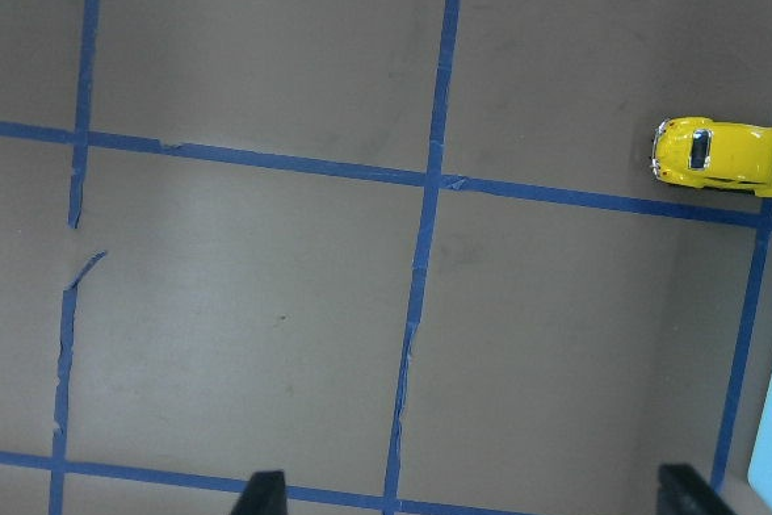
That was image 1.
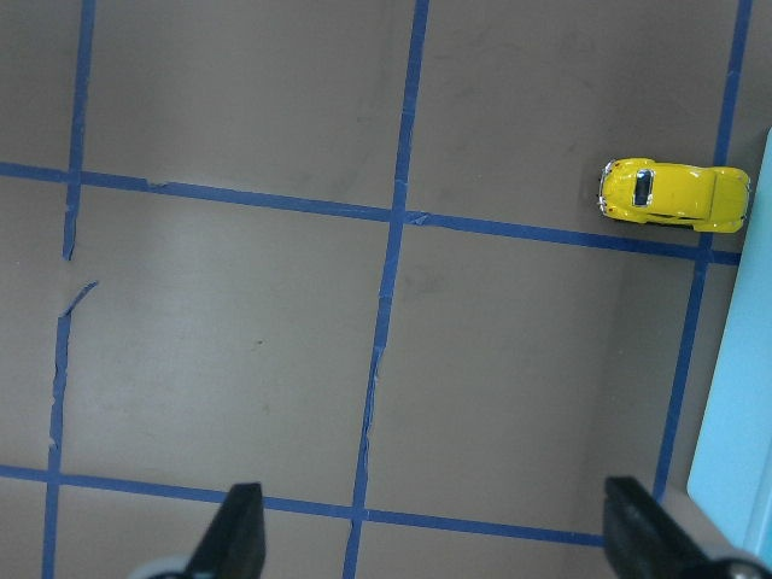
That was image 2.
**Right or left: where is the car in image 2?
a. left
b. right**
b

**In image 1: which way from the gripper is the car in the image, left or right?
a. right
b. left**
a

